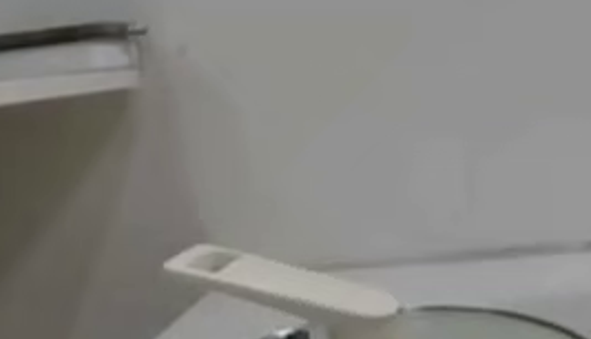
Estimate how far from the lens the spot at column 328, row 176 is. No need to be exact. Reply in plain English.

Along the camera's viewing axis, the spot at column 328, row 176 is 696 mm out.

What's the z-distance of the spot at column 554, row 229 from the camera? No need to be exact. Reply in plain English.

The camera is separated from the spot at column 554, row 229 by 645 mm.

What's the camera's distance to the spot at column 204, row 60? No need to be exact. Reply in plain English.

From the viewpoint of this photo, the spot at column 204, row 60 is 710 mm away.

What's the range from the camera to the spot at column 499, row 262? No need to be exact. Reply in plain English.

Measured from the camera, the spot at column 499, row 262 is 650 mm away.

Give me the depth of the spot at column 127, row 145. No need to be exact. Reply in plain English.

The spot at column 127, row 145 has a depth from the camera of 744 mm.

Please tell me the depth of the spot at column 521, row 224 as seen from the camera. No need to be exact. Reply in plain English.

The camera sees the spot at column 521, row 224 at a depth of 654 mm.

